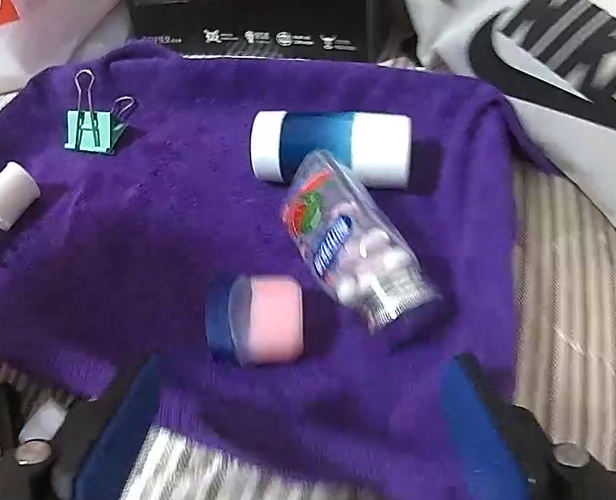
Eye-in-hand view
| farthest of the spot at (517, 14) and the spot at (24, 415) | the spot at (517, 14) |
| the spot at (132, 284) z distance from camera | 205 mm |
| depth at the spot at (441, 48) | 258 mm |
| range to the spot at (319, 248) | 182 mm |
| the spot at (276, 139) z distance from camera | 215 mm |
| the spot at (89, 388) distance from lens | 145 mm |
